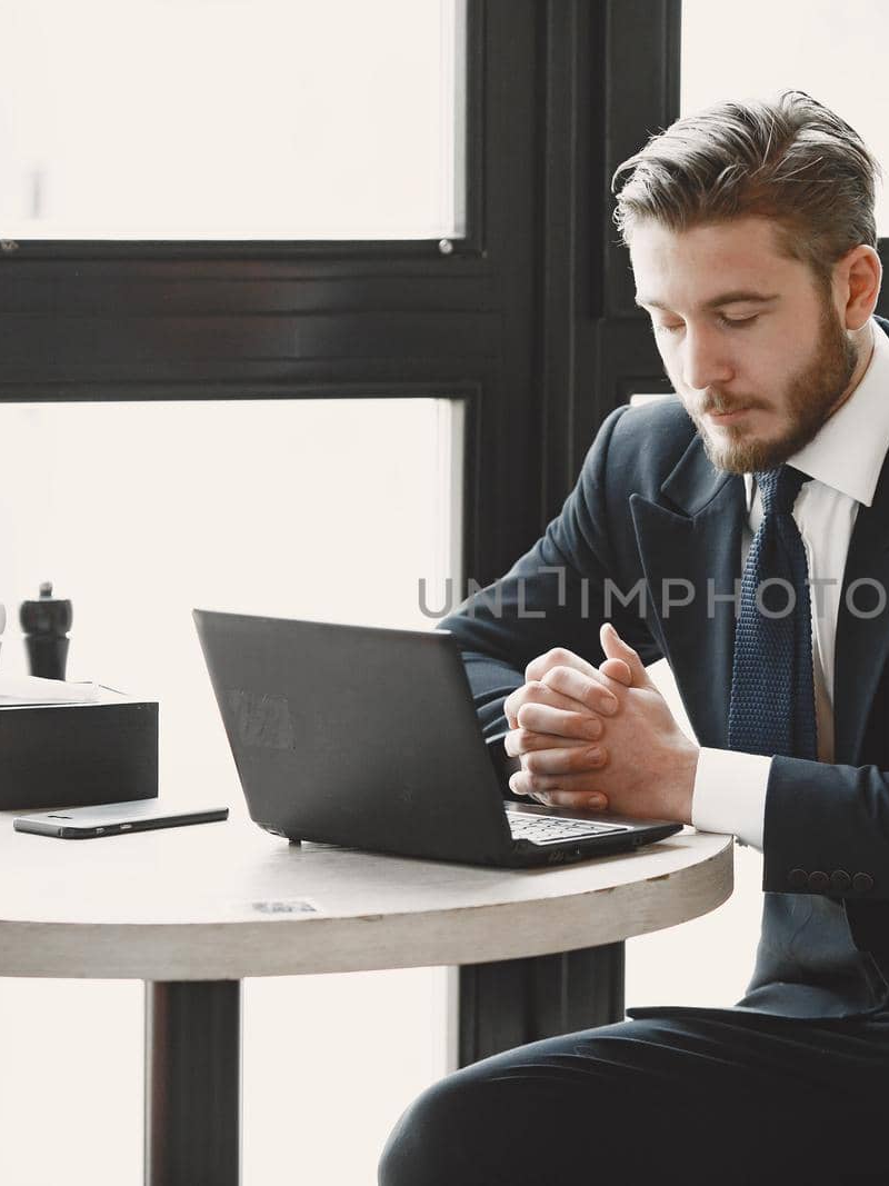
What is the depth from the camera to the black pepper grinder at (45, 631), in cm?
446.9
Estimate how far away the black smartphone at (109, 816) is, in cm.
415.4
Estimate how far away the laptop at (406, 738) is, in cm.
404.4
